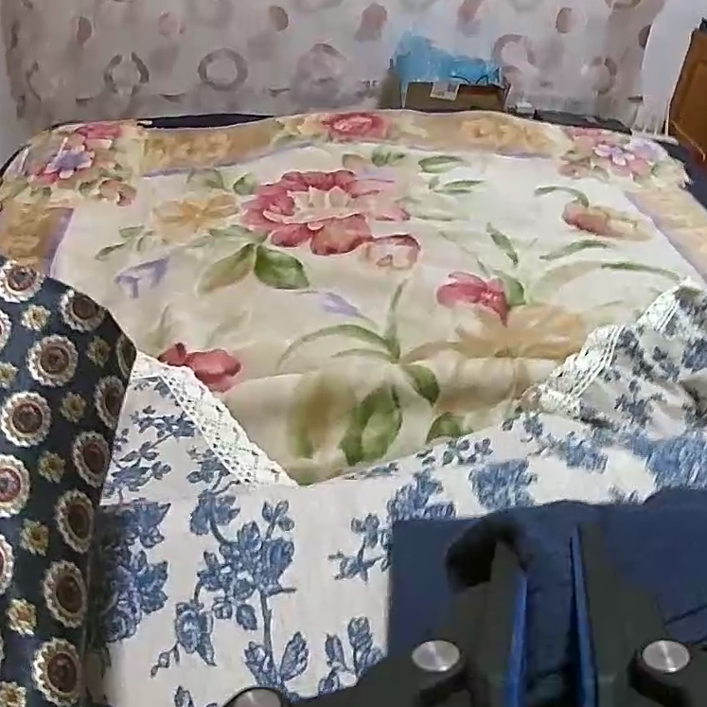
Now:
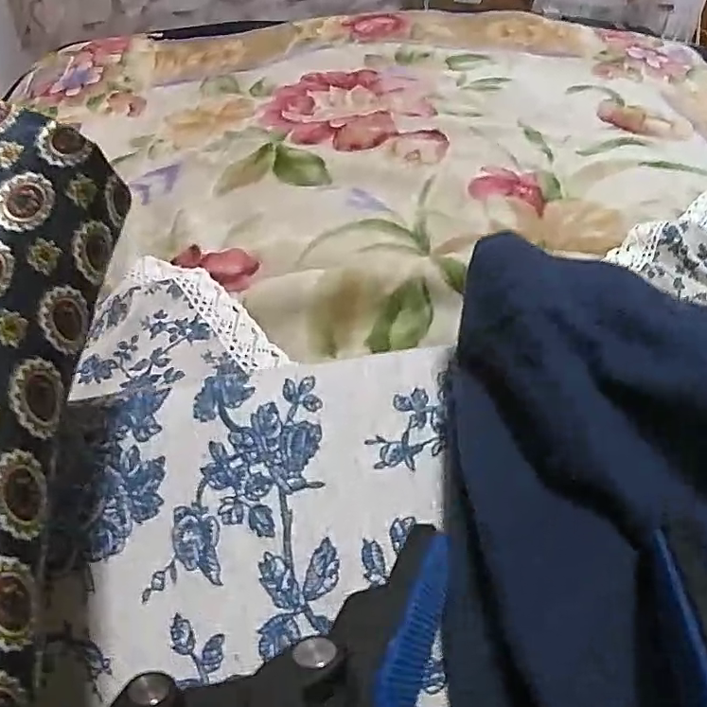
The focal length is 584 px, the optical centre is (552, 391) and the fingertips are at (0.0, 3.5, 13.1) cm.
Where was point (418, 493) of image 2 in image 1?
[370, 599]
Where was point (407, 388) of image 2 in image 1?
[362, 514]
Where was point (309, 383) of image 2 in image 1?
[283, 507]
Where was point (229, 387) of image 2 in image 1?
[218, 507]
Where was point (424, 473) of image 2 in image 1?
[375, 583]
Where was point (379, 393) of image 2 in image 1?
[339, 516]
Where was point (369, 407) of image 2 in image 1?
[332, 528]
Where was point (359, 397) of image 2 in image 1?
[323, 520]
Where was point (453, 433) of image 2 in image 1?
[399, 552]
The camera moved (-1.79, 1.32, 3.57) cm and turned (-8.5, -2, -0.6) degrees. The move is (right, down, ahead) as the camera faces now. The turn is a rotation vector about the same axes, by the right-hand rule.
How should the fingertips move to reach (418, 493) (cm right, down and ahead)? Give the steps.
In image 1: (370, 599)
Lens distortion: too large to triangulate
Depth ≈ 13.8 cm
Right of the camera ≈ -3.3 cm
Down from the camera ≈ 2.5 cm
Offset = (right, down, depth) − fingertips = (-3.3, 2.5, 13.8) − (0.0, 3.5, 13.1) = (-3.3, -1.0, 0.7) cm
Between the fingers? maybe
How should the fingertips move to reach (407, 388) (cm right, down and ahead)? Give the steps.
In image 1: (362, 514)
Lens distortion: too large to triangulate
Depth ≈ 15.5 cm
Right of the camera = (x − centre x) × depth ÷ focal length = (407 − 552) × 15.5 ÷ 584 = -3.8 cm
Down from the camera = (y − centre y) × depth ÷ focal length = (388 − 391) × 15.5 ÷ 584 = -0.1 cm
Offset = (right, down, depth) − fingertips = (-3.8, -0.1, 15.5) − (0.0, 3.5, 13.1) = (-3.8, -3.6, 2.4) cm
Between the fingers? no
